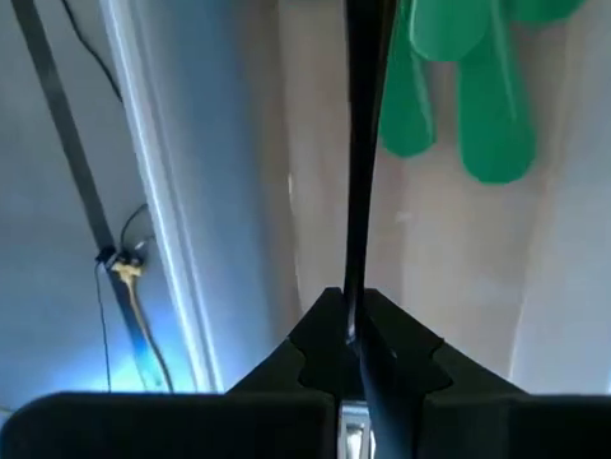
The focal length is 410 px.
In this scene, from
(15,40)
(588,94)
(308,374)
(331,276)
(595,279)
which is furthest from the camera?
(15,40)

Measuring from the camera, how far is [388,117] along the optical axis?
130 mm

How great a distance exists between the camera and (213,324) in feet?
0.44

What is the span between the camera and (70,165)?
121.4 centimetres

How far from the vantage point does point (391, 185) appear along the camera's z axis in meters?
0.14

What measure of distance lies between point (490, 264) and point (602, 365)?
58mm

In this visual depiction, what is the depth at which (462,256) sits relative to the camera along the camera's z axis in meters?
0.14

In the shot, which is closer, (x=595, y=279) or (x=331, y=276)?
(x=595, y=279)

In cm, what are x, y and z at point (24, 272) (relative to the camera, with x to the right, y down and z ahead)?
(-101.2, 15.4, 150.5)

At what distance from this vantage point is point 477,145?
0.12 meters

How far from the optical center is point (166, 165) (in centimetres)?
11.7

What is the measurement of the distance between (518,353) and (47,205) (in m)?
1.48

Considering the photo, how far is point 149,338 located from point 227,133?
57.92 inches

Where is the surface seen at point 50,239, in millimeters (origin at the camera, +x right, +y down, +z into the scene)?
(-844, 32, 1382)

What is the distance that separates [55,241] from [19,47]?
1.948 ft

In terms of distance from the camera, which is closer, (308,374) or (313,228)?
(308,374)

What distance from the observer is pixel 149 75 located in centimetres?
11.1
